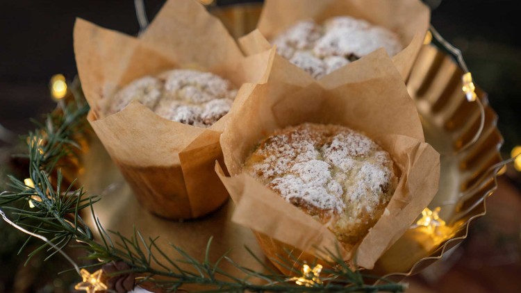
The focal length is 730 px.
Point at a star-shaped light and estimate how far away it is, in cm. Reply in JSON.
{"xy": [308, 276], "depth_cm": 29.2}
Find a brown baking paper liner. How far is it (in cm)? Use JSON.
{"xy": [341, 105], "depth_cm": 36.5}
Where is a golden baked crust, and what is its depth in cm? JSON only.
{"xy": [328, 175], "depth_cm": 32.9}
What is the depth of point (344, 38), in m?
0.42
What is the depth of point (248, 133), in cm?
34.8
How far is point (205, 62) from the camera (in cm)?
40.4
